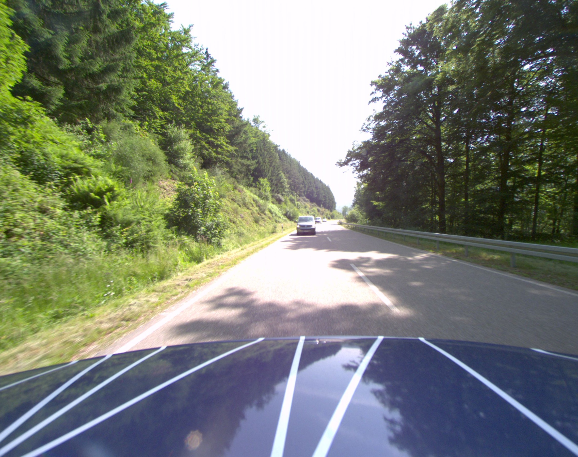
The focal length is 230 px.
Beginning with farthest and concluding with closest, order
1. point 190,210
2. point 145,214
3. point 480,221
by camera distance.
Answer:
point 480,221
point 190,210
point 145,214

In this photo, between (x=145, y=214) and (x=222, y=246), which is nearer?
(x=145, y=214)

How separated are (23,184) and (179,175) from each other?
50.4 feet

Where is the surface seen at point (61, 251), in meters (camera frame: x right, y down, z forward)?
(-5.72, 0.57, 6.28)

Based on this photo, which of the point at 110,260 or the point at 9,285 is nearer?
the point at 9,285

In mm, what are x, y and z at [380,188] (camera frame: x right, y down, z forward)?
(12328, -5298, 29717)

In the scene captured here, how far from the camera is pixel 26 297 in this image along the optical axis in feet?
16.0

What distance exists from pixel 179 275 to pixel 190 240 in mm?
2951

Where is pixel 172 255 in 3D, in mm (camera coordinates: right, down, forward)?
(-3926, 910, 8250)

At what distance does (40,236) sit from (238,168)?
32.8 meters

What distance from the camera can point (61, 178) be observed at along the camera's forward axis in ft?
27.3

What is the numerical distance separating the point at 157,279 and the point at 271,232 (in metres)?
22.5

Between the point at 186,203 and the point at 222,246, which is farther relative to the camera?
the point at 222,246

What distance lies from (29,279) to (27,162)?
5236 millimetres

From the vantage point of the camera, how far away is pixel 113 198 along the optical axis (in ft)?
27.9

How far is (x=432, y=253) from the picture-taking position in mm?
10089

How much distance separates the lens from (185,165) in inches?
900

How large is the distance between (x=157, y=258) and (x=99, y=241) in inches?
65.9

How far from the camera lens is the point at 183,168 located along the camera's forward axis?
22.6 metres

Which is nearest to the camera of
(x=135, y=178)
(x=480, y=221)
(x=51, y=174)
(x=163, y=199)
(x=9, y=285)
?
(x=9, y=285)

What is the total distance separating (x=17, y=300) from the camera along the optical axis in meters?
4.86

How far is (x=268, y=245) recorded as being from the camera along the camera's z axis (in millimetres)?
15323

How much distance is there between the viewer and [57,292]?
5243 mm
